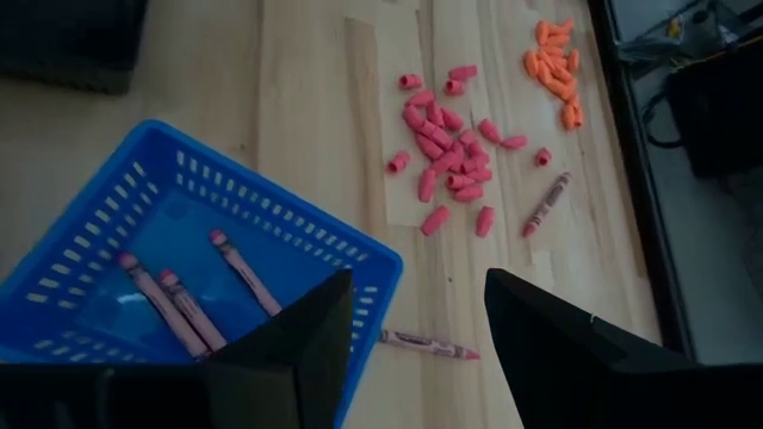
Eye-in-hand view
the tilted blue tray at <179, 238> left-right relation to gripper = left
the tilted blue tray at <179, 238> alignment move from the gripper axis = left: 13.2 cm, down: 3.6 cm
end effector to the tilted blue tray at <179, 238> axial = 11.1 cm
